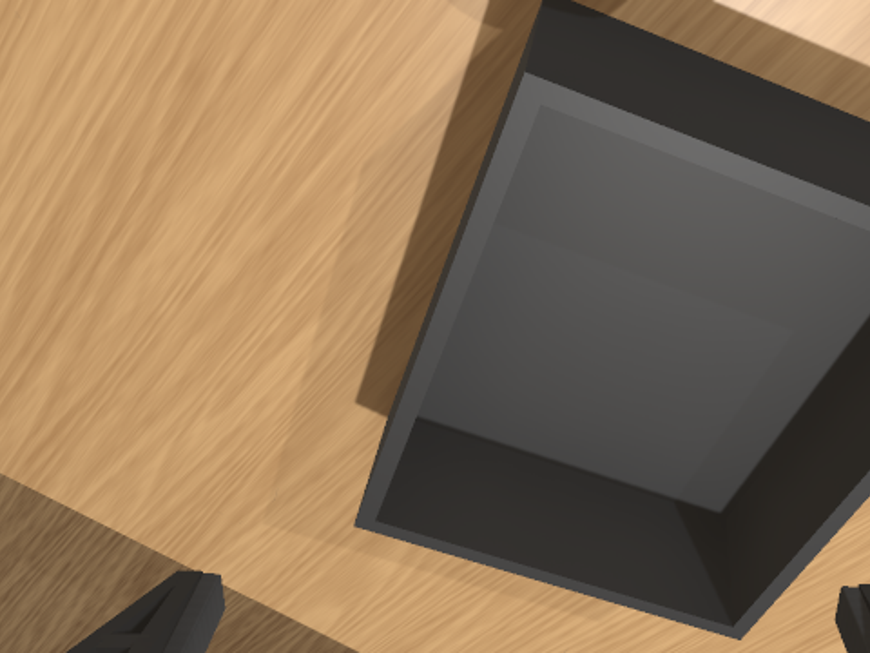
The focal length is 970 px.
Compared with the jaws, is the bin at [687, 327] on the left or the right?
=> Right.
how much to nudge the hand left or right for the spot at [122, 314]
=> Left: 16.8 centimetres.
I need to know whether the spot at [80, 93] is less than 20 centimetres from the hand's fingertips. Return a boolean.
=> False
